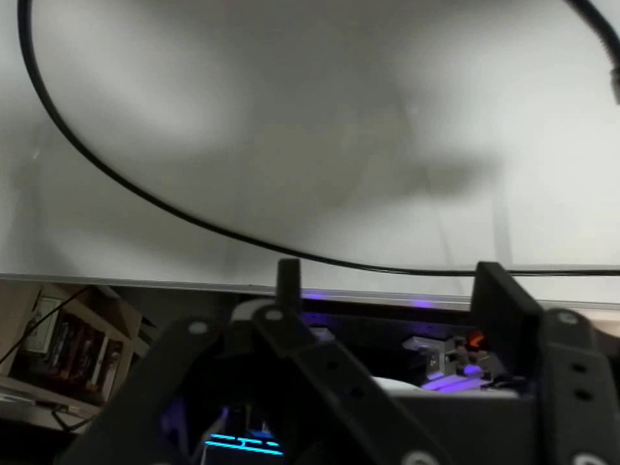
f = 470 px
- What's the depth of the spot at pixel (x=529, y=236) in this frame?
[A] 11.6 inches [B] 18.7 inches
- [A]
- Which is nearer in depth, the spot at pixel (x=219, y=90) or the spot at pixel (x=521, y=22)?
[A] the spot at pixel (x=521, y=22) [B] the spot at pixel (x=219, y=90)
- [A]
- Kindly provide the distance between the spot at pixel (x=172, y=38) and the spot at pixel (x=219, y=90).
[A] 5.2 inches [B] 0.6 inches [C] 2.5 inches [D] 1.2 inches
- [D]
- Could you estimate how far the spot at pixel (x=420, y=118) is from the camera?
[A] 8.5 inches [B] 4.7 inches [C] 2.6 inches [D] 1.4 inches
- [A]
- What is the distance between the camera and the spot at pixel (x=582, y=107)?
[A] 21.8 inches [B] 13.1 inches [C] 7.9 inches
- [C]
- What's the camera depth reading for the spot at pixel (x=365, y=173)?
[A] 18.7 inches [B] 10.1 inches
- [B]
